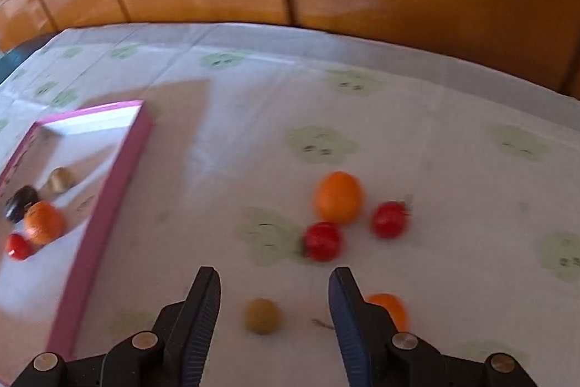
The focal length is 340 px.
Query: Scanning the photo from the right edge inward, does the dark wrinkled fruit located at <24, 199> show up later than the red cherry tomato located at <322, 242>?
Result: yes
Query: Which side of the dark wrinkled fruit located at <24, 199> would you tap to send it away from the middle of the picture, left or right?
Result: right
